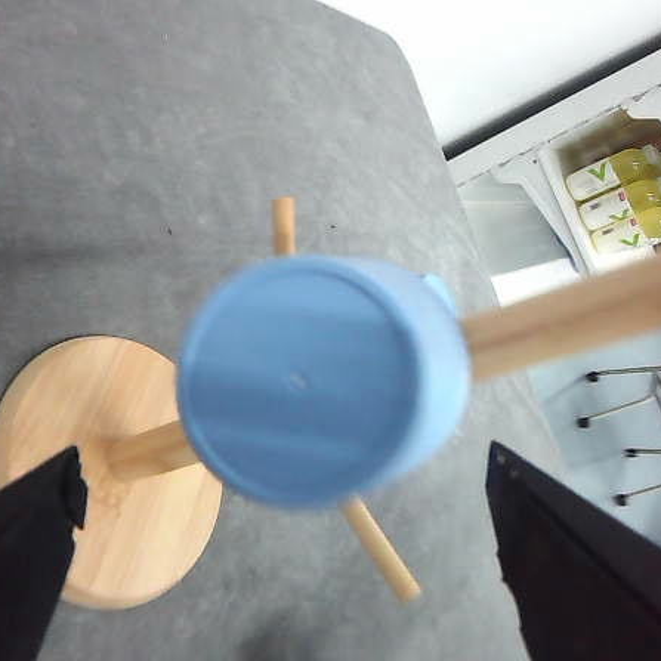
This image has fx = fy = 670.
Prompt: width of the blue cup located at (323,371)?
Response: 96 mm

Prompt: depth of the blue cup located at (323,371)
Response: 202 mm

